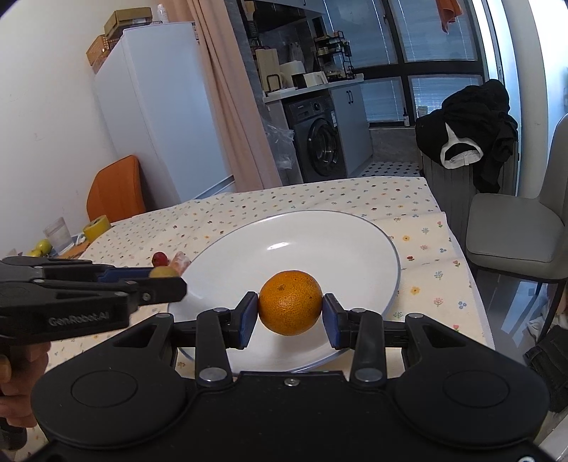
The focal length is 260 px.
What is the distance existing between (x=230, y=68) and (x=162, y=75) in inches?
13.63

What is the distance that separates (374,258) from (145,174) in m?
1.20

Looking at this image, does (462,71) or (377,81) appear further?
(377,81)

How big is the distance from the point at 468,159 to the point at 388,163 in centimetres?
178.2

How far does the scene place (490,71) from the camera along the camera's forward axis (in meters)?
1.33

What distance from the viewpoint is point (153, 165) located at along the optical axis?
1025 mm

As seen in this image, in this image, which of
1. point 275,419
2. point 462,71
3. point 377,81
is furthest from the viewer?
point 377,81

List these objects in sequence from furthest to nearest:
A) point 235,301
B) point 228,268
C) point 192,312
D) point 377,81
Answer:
point 377,81 > point 228,268 > point 235,301 > point 192,312

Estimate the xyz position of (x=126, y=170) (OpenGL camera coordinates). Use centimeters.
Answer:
(-77.6, 30.4, -104.1)

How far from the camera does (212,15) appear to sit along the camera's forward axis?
3.009 feet

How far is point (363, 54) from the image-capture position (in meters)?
2.15

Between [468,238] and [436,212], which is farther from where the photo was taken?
[468,238]

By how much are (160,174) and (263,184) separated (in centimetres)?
54.2

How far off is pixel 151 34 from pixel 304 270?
47.24 inches

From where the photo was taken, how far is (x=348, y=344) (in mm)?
96

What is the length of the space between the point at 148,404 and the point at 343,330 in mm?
74

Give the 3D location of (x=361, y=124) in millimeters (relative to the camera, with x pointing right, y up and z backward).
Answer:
(664, 1060, -2326)

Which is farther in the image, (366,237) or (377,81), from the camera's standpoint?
(377,81)

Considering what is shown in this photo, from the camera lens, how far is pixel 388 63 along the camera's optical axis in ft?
6.79

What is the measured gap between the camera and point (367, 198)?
381mm

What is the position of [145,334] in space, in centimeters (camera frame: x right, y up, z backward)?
(-5.0, -3.4, -7.6)

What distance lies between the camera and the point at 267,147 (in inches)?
52.18

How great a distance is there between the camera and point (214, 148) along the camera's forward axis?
1164mm
